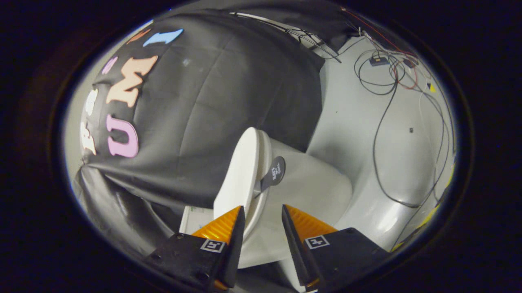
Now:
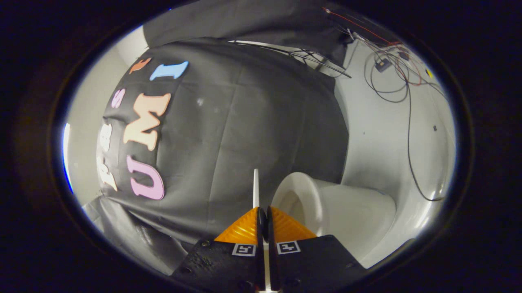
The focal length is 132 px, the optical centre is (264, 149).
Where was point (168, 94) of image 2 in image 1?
[155, 56]
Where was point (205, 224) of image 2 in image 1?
[173, 180]
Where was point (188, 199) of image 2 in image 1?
[160, 154]
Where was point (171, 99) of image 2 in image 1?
[157, 60]
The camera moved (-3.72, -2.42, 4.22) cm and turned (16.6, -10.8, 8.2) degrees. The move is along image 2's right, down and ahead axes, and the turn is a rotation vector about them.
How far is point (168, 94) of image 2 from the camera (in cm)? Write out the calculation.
Match in image 1: (155, 56)
Lens distortion: too large to triangulate
Depth by eye ≈ 52.4 cm
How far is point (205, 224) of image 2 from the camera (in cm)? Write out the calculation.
Match in image 1: (173, 180)
Lens distortion: too large to triangulate
Depth by eye ≈ 55.4 cm
